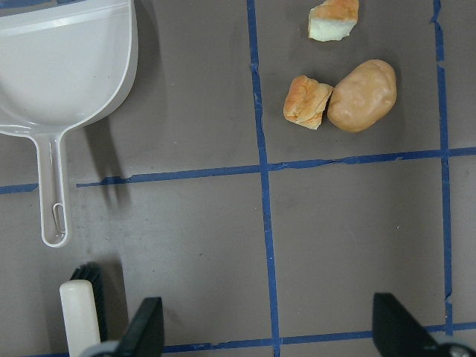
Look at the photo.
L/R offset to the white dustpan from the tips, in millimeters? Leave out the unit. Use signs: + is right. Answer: -232
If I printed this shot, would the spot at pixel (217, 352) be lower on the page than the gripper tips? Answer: yes
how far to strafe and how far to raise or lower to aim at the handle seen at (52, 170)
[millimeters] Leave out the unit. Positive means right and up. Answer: (-222, 41)
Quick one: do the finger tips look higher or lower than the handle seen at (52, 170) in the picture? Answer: lower
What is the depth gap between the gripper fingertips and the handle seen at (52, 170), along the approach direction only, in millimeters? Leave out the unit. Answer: 232
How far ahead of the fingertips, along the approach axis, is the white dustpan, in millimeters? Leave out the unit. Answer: 304
